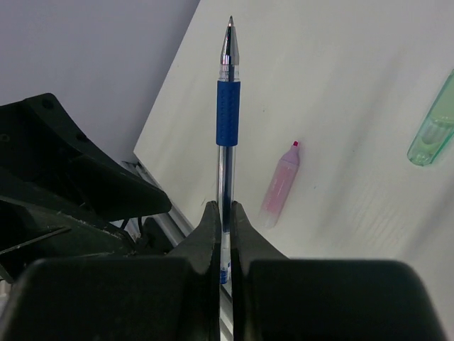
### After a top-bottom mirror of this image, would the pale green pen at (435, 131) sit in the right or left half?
Right

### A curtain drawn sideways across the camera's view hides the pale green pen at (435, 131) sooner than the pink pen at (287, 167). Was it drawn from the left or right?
Right

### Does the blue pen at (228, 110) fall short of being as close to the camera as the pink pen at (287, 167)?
No

